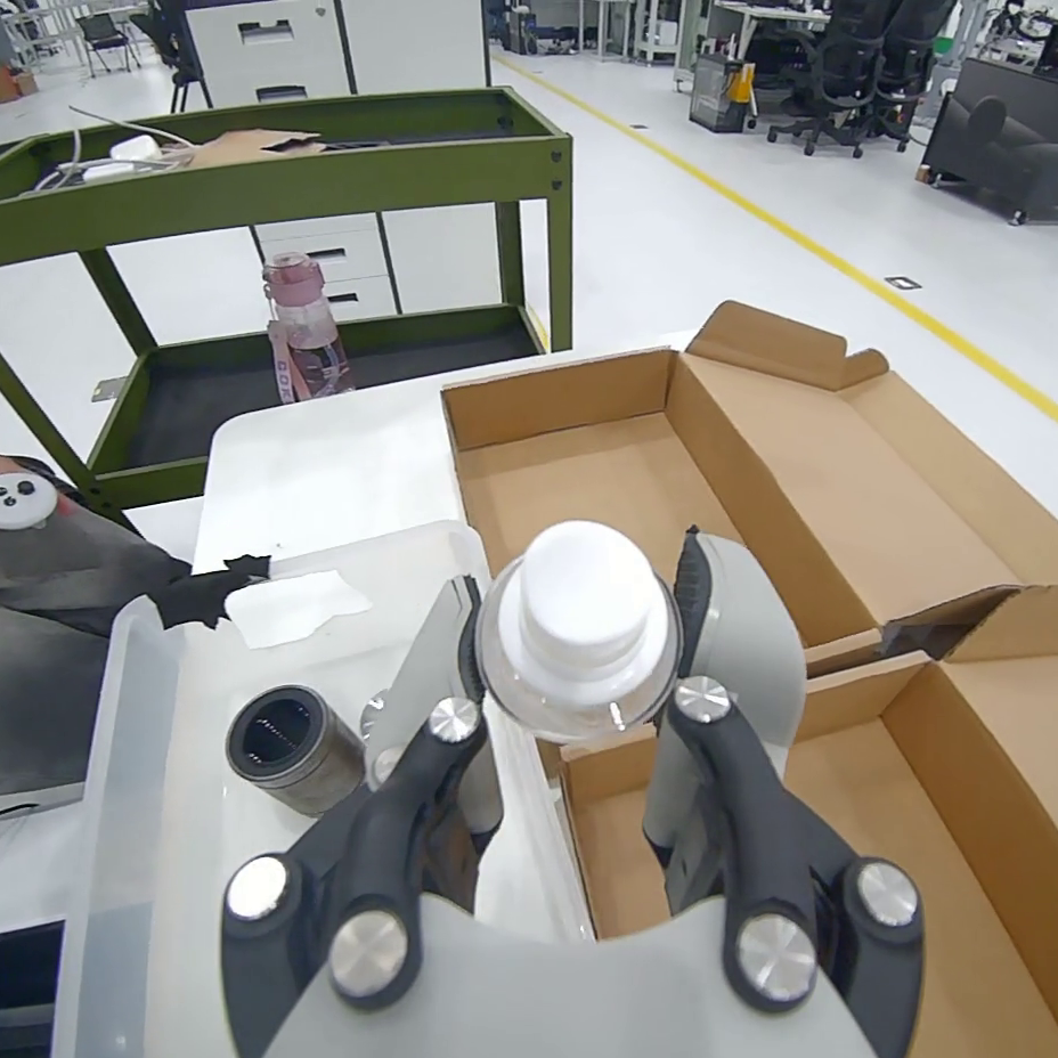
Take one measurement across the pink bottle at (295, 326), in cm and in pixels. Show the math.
Real size ≈ 9.6 cm
Endpoints: (269, 335), (332, 316)
Size in pixels = √((332 − 269)² + (335 − 316)²) = 66 px
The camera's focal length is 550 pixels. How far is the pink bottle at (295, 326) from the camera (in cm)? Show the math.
Distance = focal length × real size ÷ size in pixels = 550 × 9.6 ÷ 66 = 80.0 cm
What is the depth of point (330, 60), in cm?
142.4
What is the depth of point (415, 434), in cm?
52.9
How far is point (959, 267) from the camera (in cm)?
229.7
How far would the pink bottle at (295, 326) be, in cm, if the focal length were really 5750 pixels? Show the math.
Distance = focal length × real size ÷ size in pixels = 5750 × 9.6 ÷ 66 = 836.4 cm
